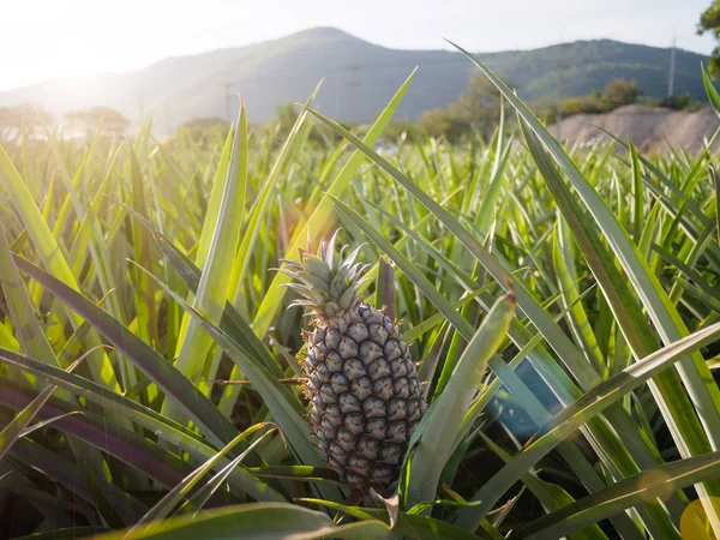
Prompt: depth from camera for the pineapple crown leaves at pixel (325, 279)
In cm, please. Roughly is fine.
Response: 83 cm

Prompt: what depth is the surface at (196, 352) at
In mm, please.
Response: 838 mm

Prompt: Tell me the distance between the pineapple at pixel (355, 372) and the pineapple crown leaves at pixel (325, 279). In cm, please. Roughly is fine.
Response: 10 cm

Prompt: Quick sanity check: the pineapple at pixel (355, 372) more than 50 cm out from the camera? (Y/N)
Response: Y

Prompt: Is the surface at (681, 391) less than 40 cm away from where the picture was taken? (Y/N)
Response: N

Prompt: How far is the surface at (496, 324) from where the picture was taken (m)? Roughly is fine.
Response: 0.80 m

